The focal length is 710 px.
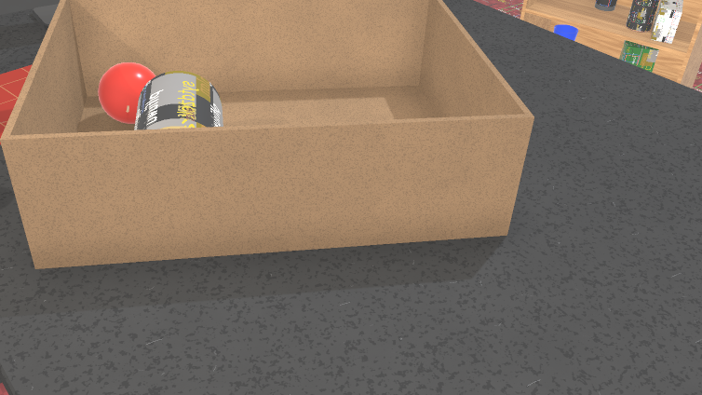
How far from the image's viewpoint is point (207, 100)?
657 mm

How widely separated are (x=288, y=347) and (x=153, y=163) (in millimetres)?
169

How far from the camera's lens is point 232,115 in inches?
30.76

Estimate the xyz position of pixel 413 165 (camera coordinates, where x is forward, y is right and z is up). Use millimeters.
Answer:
(571, 51, 26)

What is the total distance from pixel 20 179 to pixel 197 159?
0.129 metres

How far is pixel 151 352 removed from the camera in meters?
0.500

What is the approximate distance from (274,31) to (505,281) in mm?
395

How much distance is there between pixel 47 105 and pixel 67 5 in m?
0.164

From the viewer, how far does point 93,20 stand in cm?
75.1

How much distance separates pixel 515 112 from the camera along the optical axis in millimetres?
587

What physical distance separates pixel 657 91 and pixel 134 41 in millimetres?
637

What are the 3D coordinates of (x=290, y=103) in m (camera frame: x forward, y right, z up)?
(0.810, -0.070, 0.107)

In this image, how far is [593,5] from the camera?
2.372 m

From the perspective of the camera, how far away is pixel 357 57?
83.0 cm

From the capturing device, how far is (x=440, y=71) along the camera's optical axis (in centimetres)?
77.7

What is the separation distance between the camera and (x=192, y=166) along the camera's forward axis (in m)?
0.535

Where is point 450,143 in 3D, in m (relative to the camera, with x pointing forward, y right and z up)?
(0.564, 0.079, 0.043)
